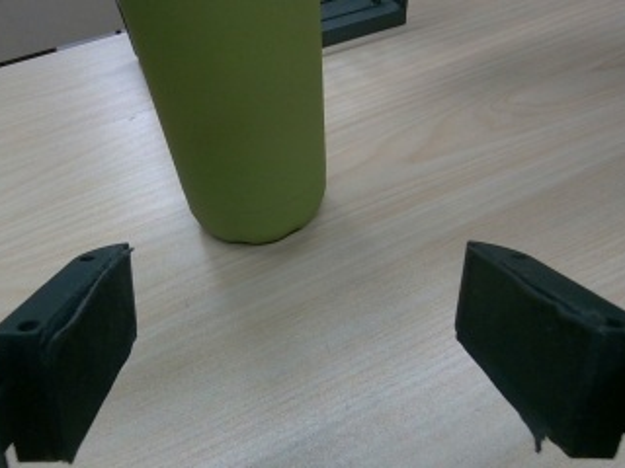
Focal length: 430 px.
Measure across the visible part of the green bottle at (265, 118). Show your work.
Actual span ~ 6.6 cm
Endpoints: (161, 122), (323, 117)
Span in the image = sqrt((323 - 161)**2 + (122 - 117)**2) = 162 px
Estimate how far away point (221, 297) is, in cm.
18.4
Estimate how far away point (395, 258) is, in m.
0.19
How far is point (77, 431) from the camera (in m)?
0.07
